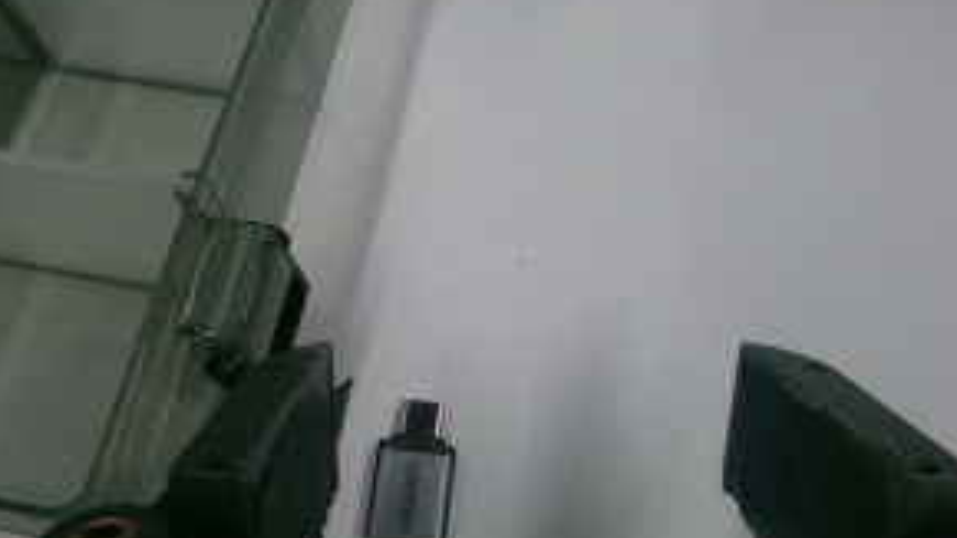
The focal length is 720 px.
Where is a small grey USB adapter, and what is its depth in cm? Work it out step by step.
Pixel: (417, 457)
Endpoints: (377, 468), (449, 479)
Span in the image = √((449 − 377)² + (479 − 468)²) = 73 px
Actual span ≈ 1.3 cm
Distance from the camera = focal length × actual span ÷ span in the image = 720 × 1.3 ÷ 73 = 12.8 cm
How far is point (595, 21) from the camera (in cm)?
17.3
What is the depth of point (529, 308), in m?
0.148
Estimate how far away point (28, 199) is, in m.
0.118
